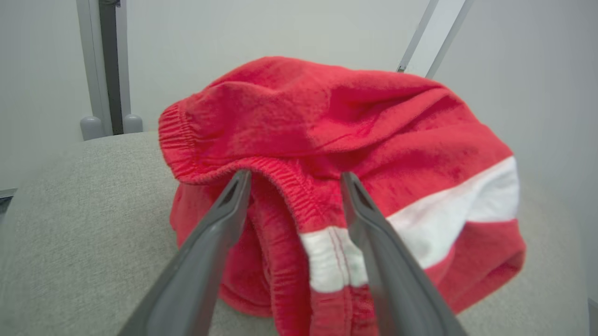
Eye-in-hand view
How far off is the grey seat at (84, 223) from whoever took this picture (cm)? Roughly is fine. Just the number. 18
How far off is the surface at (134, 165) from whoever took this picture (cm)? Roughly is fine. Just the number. 25
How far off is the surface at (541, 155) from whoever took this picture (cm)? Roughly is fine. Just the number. 68
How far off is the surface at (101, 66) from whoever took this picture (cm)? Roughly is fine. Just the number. 44
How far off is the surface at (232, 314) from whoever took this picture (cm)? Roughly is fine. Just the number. 14
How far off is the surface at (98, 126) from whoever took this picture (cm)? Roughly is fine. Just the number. 49
